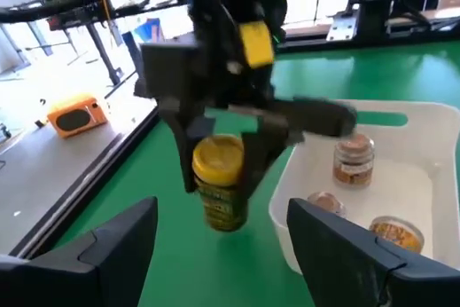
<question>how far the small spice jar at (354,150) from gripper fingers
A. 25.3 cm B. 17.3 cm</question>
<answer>A</answer>
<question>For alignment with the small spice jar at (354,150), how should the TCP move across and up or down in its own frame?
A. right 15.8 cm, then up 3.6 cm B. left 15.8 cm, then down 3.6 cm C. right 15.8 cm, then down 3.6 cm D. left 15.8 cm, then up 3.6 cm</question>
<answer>C</answer>
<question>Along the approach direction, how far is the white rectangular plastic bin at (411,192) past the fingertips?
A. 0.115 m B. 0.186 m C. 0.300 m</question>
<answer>B</answer>
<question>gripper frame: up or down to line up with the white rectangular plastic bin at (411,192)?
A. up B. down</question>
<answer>B</answer>
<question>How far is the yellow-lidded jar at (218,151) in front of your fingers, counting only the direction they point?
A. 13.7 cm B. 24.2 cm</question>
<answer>A</answer>
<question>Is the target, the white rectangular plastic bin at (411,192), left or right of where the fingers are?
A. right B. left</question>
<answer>A</answer>
